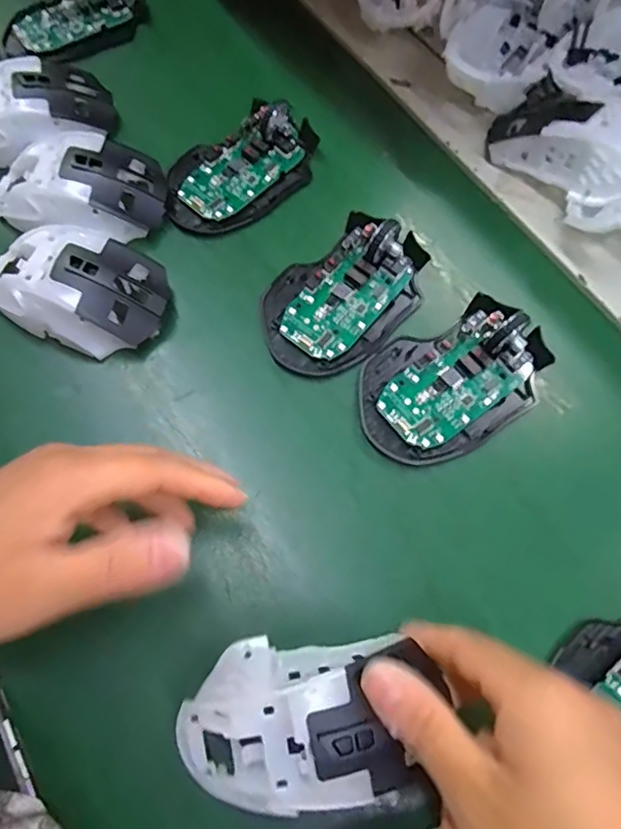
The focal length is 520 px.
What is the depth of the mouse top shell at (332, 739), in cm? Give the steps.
Edges: (181, 705), (453, 703)
Physical size: about 11.3 cm
Size in pixels = sqrt((453 - 181)^2 + (705 - 703)^2) = 272 px
Distance from the camera = focal length * physical size / size in pixels = 520 * 11.3 / 272 = 21.6 cm
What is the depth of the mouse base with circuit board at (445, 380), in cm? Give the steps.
Edges: (363, 433), (542, 335)
Physical size: about 11.2 cm
Size in pixels = sqrt((542 - 363)^2 + (433 - 335)^2) = 204 px
Distance from the camera = focal length * physical size / size in pixels = 520 * 11.2 / 204 = 28.5 cm
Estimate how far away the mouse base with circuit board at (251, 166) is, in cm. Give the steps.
Edges: (173, 223), (307, 118)
Physical size: about 11.1 cm
Size in pixels = sqrt((307 - 173)^2 + (223 - 118)^2) = 170 px
Distance from the camera = focal length * physical size / size in pixels = 520 * 11.1 / 170 = 34.0 cm
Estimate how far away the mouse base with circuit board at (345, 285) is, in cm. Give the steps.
Edges: (272, 359), (415, 237)
Physical size: about 11.0 cm
Size in pixels = sqrt((415 - 272)^2 + (359 - 237)^2) = 188 px
Distance from the camera = focal length * physical size / size in pixels = 520 * 11.0 / 188 = 30.4 cm
